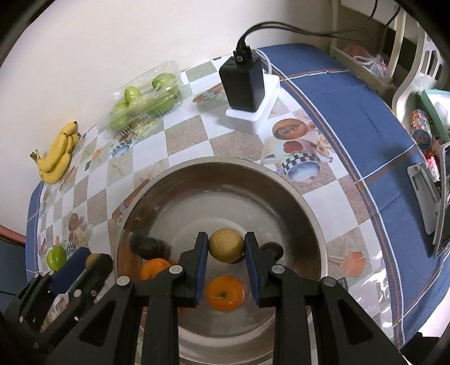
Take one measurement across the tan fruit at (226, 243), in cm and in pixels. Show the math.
Actual size ≈ 2.6 cm
Endpoints: (226, 227), (226, 263)
Size in pixels = 263 − 227 = 36 px
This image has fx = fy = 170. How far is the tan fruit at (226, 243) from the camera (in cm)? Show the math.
Depth = focal length × actual size / size in pixels = 170 × 2.6 / 36 = 12.3 cm
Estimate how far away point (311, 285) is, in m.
0.070
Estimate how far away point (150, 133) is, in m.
0.276
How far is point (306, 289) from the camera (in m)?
0.068
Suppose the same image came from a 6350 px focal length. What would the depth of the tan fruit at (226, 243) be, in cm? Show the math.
Depth = focal length × actual size / size in pixels = 6350 × 2.6 / 36 = 458.6 cm
